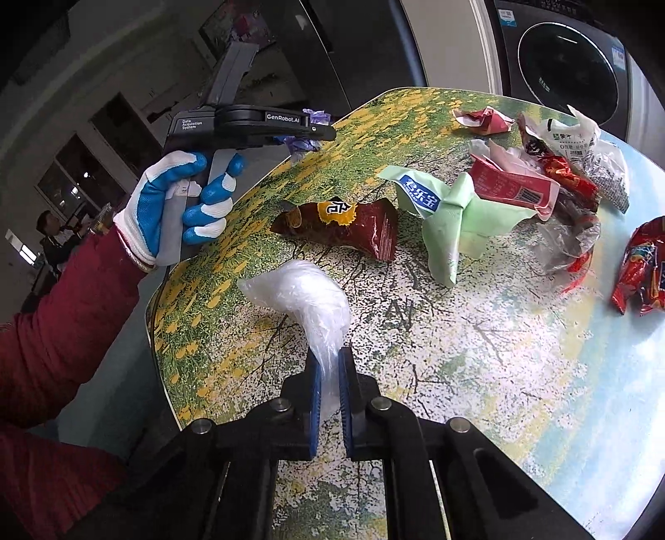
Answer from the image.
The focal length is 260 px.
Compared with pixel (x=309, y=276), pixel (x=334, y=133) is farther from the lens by 110 mm.
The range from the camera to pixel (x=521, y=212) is 111 mm.
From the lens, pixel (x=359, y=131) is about 308 mm away.
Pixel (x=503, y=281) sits 131 mm from the camera.
